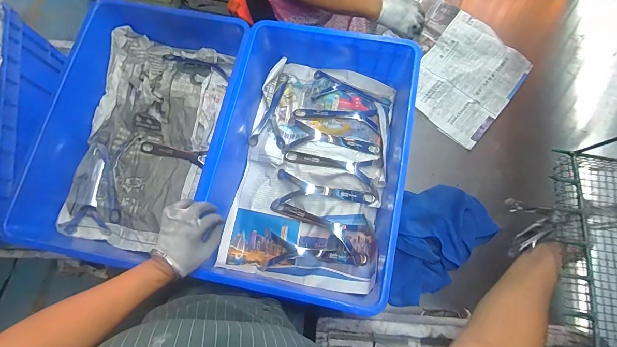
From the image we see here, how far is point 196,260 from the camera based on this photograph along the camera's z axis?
0.483m

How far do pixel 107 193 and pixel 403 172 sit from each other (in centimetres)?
62.9

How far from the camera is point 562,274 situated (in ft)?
1.393

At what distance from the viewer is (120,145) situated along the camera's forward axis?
678mm

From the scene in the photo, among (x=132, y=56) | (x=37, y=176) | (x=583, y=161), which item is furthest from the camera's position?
(x=132, y=56)

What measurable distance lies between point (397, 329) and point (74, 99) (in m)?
0.804

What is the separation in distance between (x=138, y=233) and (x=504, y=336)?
658mm

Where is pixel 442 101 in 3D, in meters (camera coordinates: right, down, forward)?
(0.355, -0.190, 0.795)

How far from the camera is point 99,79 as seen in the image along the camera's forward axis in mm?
681

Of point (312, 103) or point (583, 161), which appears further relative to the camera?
point (312, 103)

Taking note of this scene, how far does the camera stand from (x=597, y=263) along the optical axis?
0.445 m

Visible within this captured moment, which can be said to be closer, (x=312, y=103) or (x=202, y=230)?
(x=202, y=230)

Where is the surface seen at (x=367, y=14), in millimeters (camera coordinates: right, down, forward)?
(152, -410, 777)

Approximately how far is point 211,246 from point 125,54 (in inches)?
21.11

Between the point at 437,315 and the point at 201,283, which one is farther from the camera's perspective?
the point at 437,315

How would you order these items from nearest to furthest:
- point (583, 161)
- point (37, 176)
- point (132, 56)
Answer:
point (583, 161), point (37, 176), point (132, 56)

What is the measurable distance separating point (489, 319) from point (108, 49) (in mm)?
889

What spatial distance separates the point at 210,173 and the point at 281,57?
33.6cm

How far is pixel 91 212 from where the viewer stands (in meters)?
0.661

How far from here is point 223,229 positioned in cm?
64.0

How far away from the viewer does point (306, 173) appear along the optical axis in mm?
650

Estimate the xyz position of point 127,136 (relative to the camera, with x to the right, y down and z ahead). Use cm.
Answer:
(-41.4, -8.5, 68.7)

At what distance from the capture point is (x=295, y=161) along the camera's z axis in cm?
66.2
